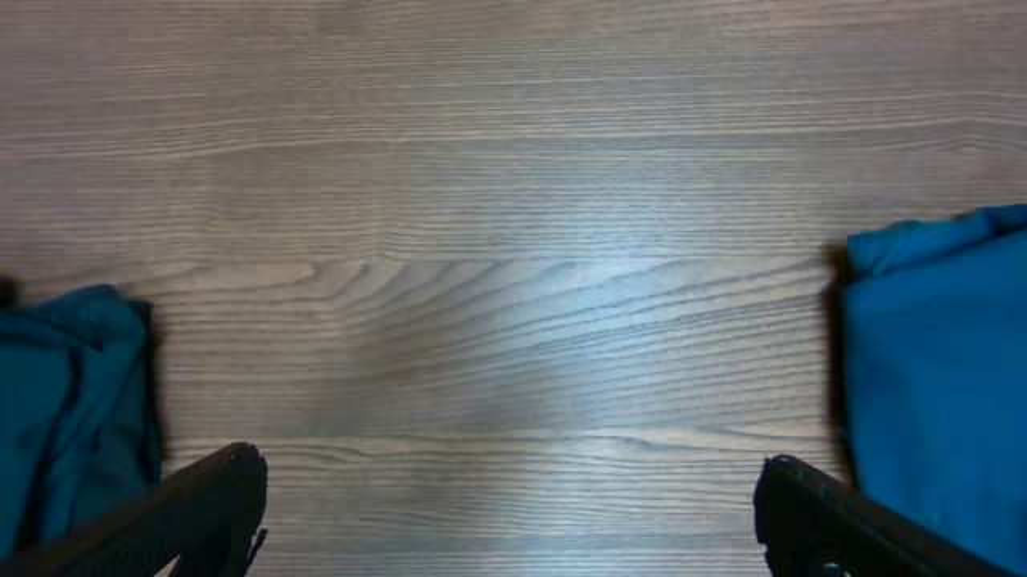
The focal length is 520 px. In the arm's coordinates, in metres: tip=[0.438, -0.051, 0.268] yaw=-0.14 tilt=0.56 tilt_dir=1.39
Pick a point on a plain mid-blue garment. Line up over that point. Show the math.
Plain mid-blue garment: pixel (936, 295)
Where the gripper would land: (502, 376)
Offset right in the image ≈ 0.293 m
Offset up in the image ≈ 0.058 m
Image right, in the arm's axes = (cos(yaw), sin(yaw)) = (cos(-0.14), sin(-0.14)) = (0.990, -0.140)
Image up, in the arm's axes = (-sin(yaw), cos(yaw)) = (0.140, 0.990)
Move = offset right × image right + offset up × image up = 0.293 × (0.990, -0.140) + 0.058 × (0.140, 0.990) = (0.298, 0.016) m
Target = tip + move = (0.438, -0.051) + (0.298, 0.016) = (0.736, -0.035) m
Length of the move = √(0.298² + 0.016²) = 0.298 m
Lined up before the move (within 0.02 m)? 0.298 ≥ 0.02, so no
